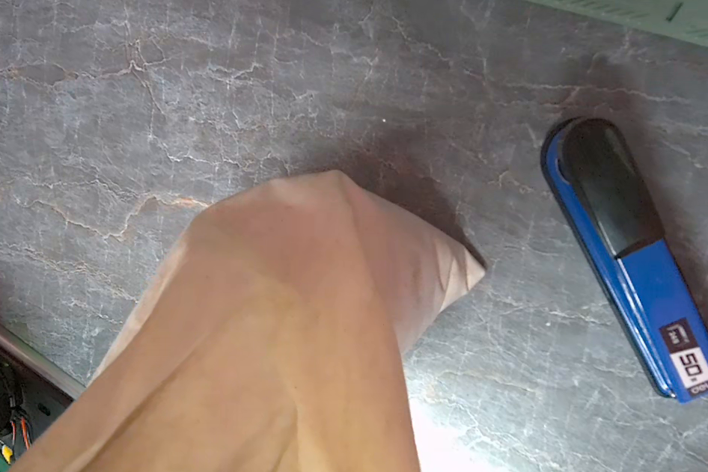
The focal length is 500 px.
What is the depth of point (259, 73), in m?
0.354
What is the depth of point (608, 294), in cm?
28.9
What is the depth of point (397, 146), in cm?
32.8
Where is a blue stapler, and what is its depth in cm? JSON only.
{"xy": [589, 166], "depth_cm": 24.2}
